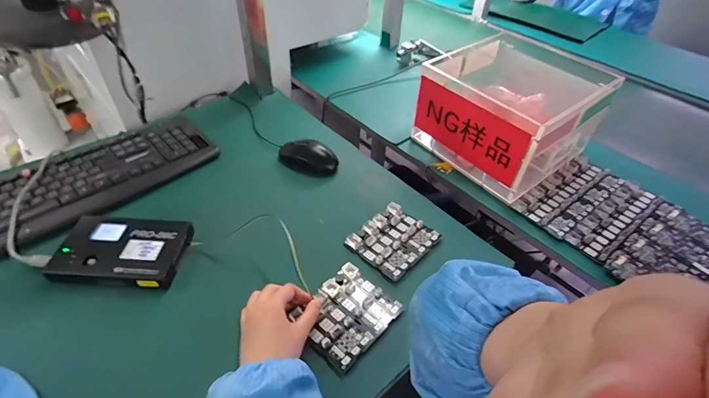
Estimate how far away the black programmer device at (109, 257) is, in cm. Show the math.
Edge pixels: (42, 273), (193, 227)
Physical size ≈ 21.6 cm
Apparent size = √((193 - 42)² + (273 - 227)²) = 158 px
Focal length ≈ 370 px
Depth = focal length × physical size / apparent size = 370 × 21.6 / 158 = 50.6 cm
